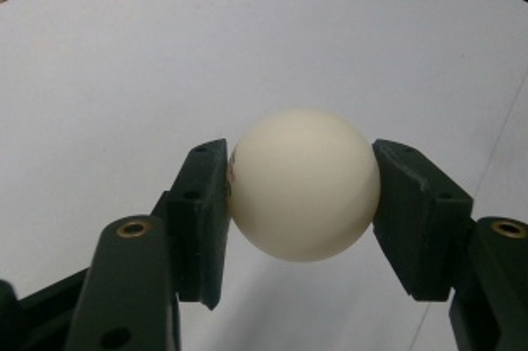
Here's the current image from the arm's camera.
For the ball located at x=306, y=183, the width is 4.3 centimeters.
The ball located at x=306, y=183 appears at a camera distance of 9.8 centimeters.
